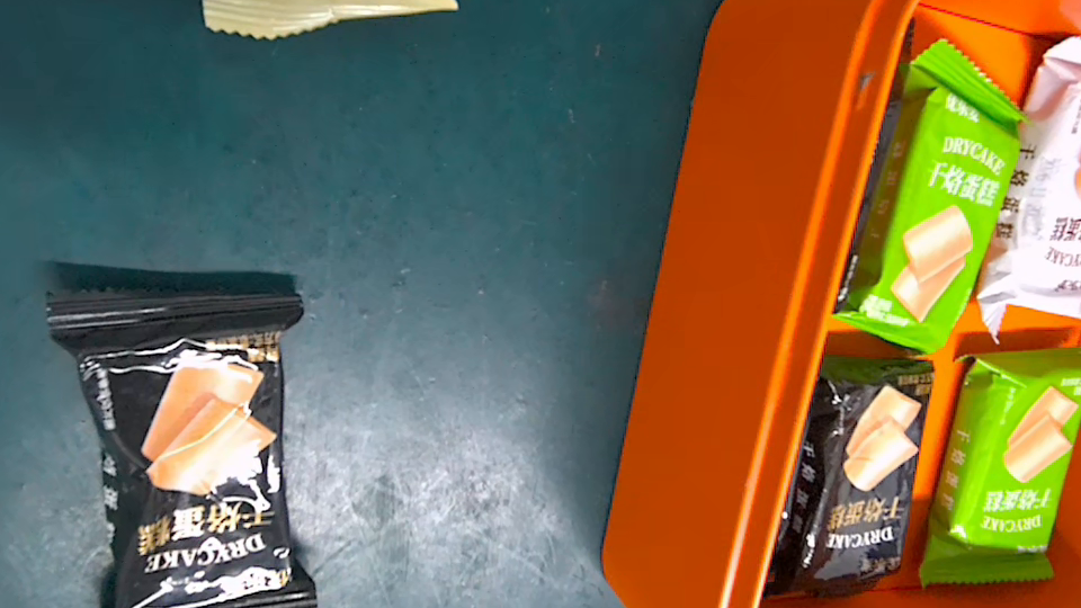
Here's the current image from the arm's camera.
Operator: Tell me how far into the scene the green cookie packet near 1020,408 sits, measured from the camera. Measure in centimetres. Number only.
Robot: 24.9
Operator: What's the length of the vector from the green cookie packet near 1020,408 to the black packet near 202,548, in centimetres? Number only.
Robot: 25.6
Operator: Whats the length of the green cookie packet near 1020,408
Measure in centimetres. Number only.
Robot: 7.9
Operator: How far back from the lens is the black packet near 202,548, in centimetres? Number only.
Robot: 17.6
